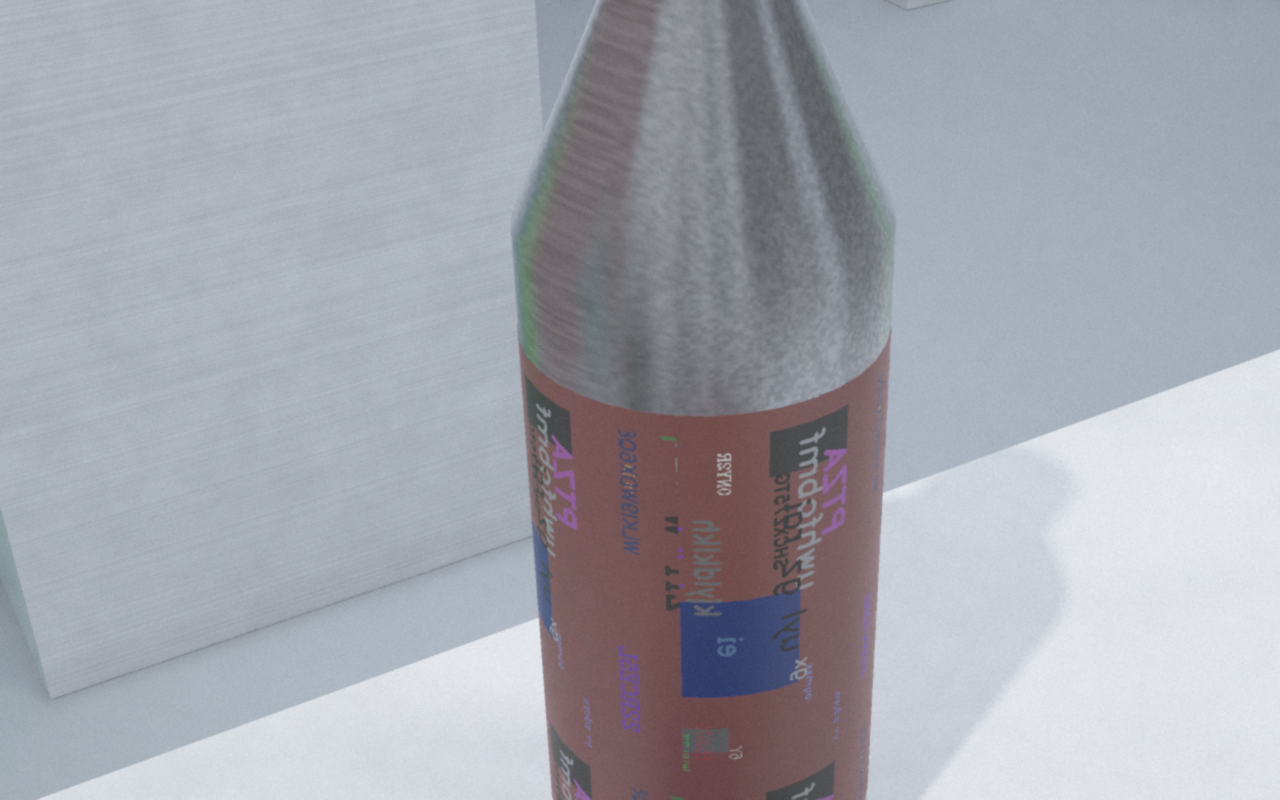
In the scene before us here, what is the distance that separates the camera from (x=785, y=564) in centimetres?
26.3

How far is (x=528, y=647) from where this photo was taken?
1.236ft

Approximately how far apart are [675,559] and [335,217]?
3.848 feet

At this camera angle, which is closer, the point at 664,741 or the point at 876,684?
the point at 664,741

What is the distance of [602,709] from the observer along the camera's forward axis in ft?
0.927

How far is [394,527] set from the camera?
5.118 ft

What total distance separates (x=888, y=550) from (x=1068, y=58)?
8.039 ft

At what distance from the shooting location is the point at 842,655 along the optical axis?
0.281 m

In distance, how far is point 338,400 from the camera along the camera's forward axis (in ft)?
4.828

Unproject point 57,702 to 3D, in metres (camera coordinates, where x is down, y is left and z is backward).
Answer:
(0.254, 0.490, -1.463)

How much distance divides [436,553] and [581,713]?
132.4cm

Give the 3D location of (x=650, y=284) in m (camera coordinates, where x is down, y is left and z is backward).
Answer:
(-0.016, -0.001, -0.238)

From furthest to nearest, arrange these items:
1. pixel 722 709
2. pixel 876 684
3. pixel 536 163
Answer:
pixel 876 684 > pixel 722 709 > pixel 536 163

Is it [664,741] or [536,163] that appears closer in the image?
[536,163]

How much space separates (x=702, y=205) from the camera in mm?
236

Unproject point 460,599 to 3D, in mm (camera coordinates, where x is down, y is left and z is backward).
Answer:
(180, 162, -1569)

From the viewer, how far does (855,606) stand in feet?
0.916

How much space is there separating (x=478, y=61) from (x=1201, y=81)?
156.7 centimetres

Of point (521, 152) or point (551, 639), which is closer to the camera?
point (551, 639)

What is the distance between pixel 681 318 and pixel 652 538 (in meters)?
0.038

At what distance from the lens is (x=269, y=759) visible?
34.9cm

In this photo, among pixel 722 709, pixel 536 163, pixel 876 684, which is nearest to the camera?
pixel 536 163
